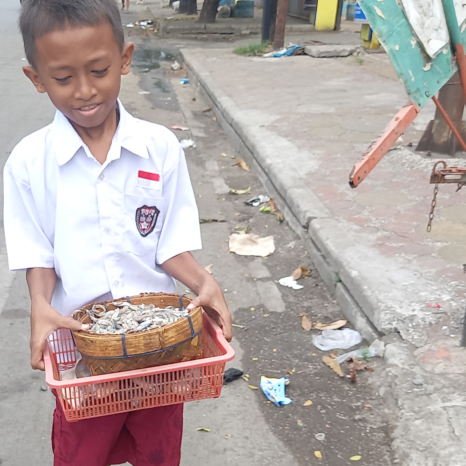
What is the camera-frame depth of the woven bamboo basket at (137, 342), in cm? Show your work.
Edge pixels: (73, 340), (202, 319)
Actual span across the line of sight ≈ 29.3 cm
Apparent span = √((202 - 73)² + (340 - 319)²) = 131 px
Focal length ≈ 720 px
Depth = focal length × actual span / apparent span = 720 × 29.3 / 131 = 161.0 cm
